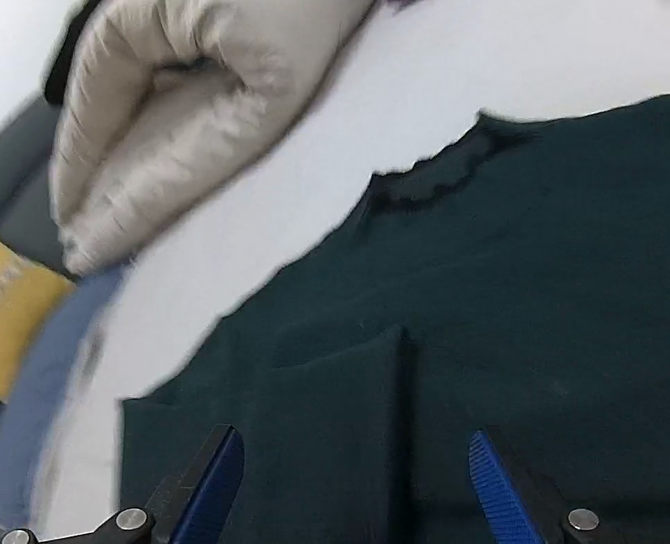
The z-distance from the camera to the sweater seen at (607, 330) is 12cm.
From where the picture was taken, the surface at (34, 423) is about 71cm away.
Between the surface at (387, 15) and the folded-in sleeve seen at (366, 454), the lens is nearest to the folded-in sleeve seen at (366, 454).
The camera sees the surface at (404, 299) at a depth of 21cm.
